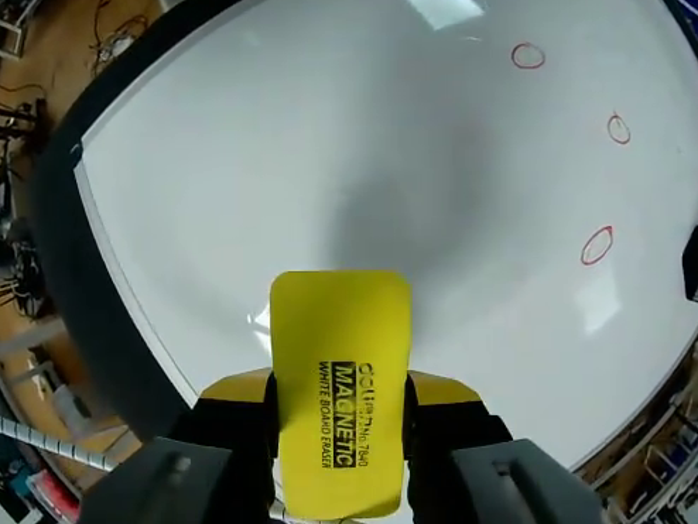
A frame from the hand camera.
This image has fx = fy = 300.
Am I right that the eraser near x=339, y=387 is closer to the camera than the point at x=495, y=192, or not? -> Yes.
What is the distance between the camera and the point at x=509, y=240 (cm)? Use a full sentence. -> Seen from the camera, the point at x=509, y=240 lies at a depth of 18.1 cm.
Find the distance between the point at x=311, y=370 and the camera. Answer in cm. Use a full sentence. -> The camera's distance to the point at x=311, y=370 comes out to 9.0 cm.
From the eraser near x=339, y=387, how far is the point at x=377, y=430 (cm)? Use a full sentence. -> The point at x=377, y=430 lies at a distance from the eraser near x=339, y=387 of about 2.1 cm.
How far back from the lens is the point at x=382, y=3 (cm)? Use a full sentence. -> From where the picture was taken, the point at x=382, y=3 is about 15.7 cm away.
Give me the depth of the point at x=516, y=160. Answer in cm. Use a full sentence. -> The range from the camera to the point at x=516, y=160 is 17.2 cm.
